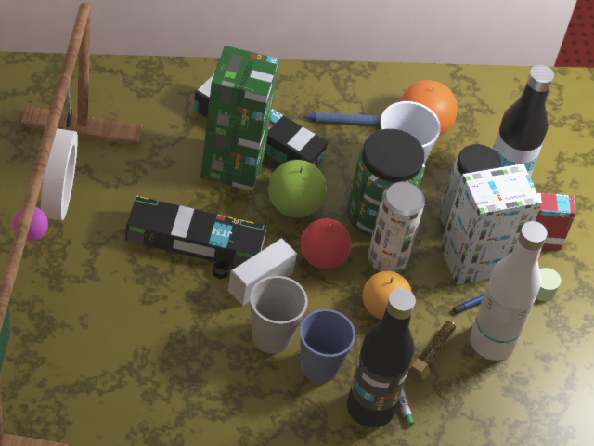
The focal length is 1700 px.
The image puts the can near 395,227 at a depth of 2.1 metres.
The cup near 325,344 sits 2.1 metres from the camera.
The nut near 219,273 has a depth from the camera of 2.2 metres.
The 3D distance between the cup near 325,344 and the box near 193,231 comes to 0.2 metres.
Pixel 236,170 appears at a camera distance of 2.2 metres.
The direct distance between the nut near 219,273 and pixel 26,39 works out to 0.6 metres.
